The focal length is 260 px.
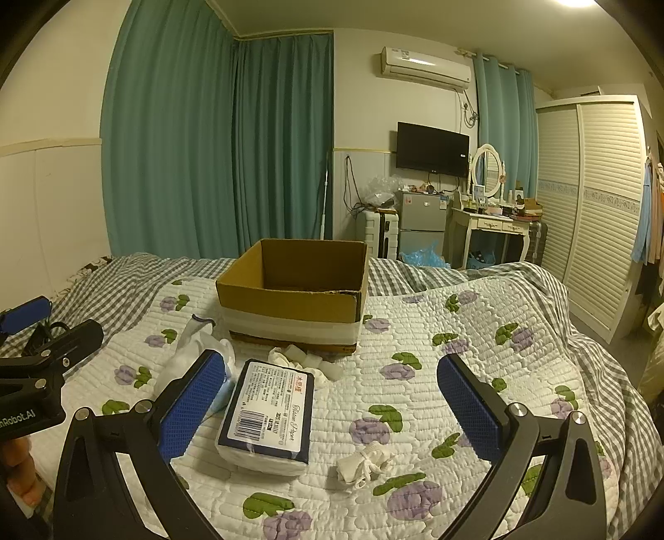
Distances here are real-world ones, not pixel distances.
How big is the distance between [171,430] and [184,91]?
1.689 metres

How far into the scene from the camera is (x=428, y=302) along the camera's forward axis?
454 millimetres

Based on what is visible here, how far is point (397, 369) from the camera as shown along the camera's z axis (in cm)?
32.4

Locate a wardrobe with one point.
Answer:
(597,207)

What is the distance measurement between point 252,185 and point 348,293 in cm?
204.1

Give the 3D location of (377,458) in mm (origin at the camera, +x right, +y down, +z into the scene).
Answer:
(43, 166, 191)

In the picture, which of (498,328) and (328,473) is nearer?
(328,473)

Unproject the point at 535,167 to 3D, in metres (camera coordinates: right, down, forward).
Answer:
(2.092, -1.128, 1.794)

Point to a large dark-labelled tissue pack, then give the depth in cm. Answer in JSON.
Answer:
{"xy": [270, 415], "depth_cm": 18.2}

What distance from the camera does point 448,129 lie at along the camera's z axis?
180.5 cm

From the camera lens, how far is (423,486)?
16.2cm

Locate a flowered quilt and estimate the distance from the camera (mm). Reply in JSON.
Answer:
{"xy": [477, 329], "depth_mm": 360}

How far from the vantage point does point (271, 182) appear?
206.0 cm

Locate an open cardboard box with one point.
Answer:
[294, 291]

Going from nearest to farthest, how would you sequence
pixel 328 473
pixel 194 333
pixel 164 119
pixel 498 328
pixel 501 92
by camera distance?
pixel 328 473
pixel 194 333
pixel 498 328
pixel 164 119
pixel 501 92

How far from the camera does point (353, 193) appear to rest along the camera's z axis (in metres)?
2.054

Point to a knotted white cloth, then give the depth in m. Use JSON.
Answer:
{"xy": [364, 461], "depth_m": 0.184}

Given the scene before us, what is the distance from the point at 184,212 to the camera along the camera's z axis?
1.293 meters

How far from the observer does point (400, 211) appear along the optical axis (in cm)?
176.9

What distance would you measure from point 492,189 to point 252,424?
251.1cm

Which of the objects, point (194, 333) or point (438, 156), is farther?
point (438, 156)

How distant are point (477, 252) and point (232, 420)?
7.536ft
